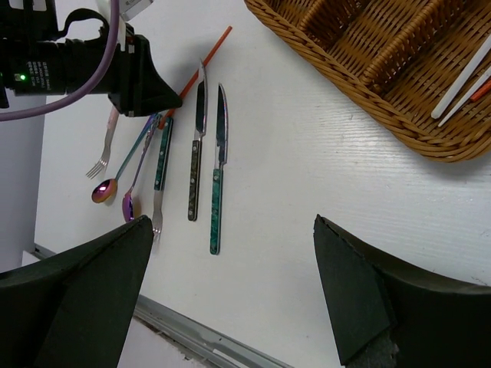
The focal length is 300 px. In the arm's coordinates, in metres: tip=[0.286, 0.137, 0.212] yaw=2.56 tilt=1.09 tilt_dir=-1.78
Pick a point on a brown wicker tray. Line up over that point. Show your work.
Brown wicker tray: pixel (393, 54)
Going straight down, the gripper lands at: (348, 219)
Offset right in the image ≈ 0.057 m
Offset up in the image ≈ 0.136 m
Image right, in the arm's axes = (cos(yaw), sin(yaw)) = (cos(2.56), sin(2.56)) = (-0.836, 0.549)
Image up, in the arm's axes = (-sin(yaw), cos(yaw)) = (-0.549, -0.836)
Move = offset right · image right + offset up · image up = 0.057 · (-0.836, 0.549) + 0.136 · (-0.549, -0.836) = (-0.122, -0.082) m
New position = tip + move = (0.286, 0.137) + (-0.122, -0.082) = (0.164, 0.055) m
Distance to move = √((-0.122)² + (-0.082)²) = 0.147 m
Lined up before moving (within 0.02 m)? 0.147 ≥ 0.02, so no
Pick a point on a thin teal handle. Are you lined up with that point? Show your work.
Thin teal handle: pixel (215, 235)
Going straight down, the gripper lands at: (348, 219)
Offset right in the image ≈ -0.175 m
Offset up in the image ≈ -0.024 m
Image right, in the arm's axes = (cos(yaw), sin(yaw)) = (cos(2.56), sin(2.56)) = (-0.836, 0.549)
Image up, in the arm's axes = (-sin(yaw), cos(yaw)) = (-0.549, -0.836)
Move = offset right · image right + offset up · image up = -0.175 · (-0.836, 0.549) + (-0.024) · (-0.549, -0.836) = (0.159, -0.076) m
New position = tip + move = (0.286, 0.137) + (0.159, -0.076) = (0.445, 0.061) m
Distance to move = √(0.159² + (-0.076)²) = 0.176 m
Lined up (within 0.02 m)? 0.176 ≥ 0.02, so no
